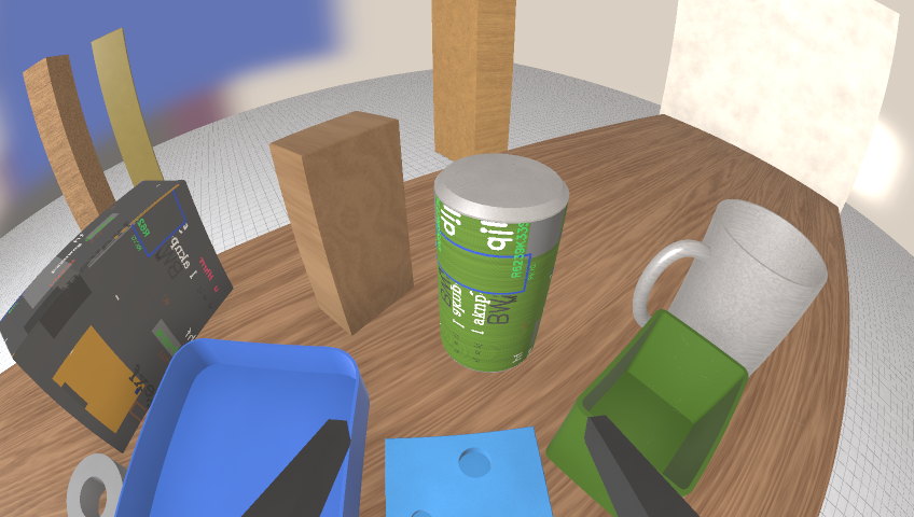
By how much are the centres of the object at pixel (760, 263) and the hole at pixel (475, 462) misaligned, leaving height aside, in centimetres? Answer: 19.0
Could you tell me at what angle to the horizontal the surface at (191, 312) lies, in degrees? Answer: 90
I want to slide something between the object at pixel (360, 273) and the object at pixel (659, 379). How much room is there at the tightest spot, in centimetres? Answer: 15.0
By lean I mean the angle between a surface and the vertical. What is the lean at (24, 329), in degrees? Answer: 90
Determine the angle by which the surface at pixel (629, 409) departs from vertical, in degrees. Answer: 90
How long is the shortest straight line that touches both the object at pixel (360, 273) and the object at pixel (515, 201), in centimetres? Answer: 4.1
